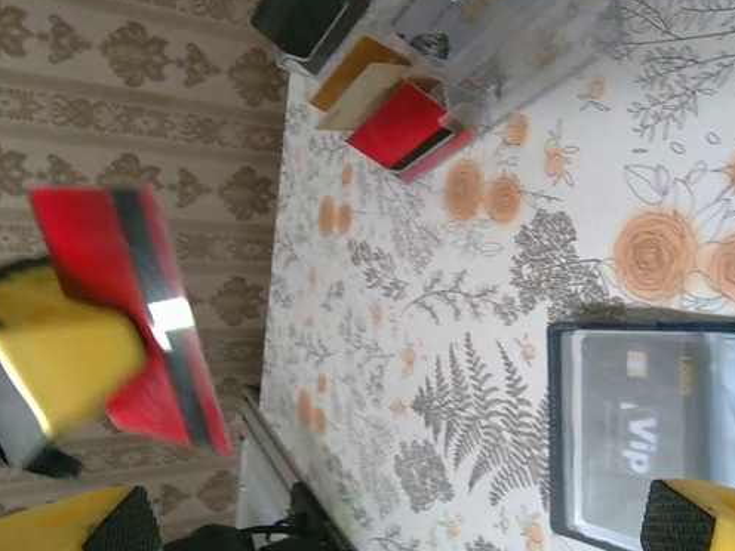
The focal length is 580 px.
**Question:** What's the camera depth reading for the surface at [162, 350]?
**Answer:** The surface at [162, 350] sits about 17.1 cm away.

**Question:** Which of these is closer to the viewer: the surface at [511, 39] or the surface at [33, 123]?
**Answer:** The surface at [511, 39] is the nearer one.

**Question:** How far does the camera sit from the surface at [128, 396]?
**Answer:** Estimated at 18.8 cm.

**Question:** Tell me the distance from the viewpoint to the surface at [371, 224].
**Answer:** Approximately 48.6 cm.

**Question:** Compute the depth of the surface at [666, 541] in camera coordinates.
**Answer:** Looks like 8.5 cm.

**Question:** What is the distance between the surface at [33, 123] and the surface at [511, 39], measured point to point?
**Answer:** approx 53.2 cm

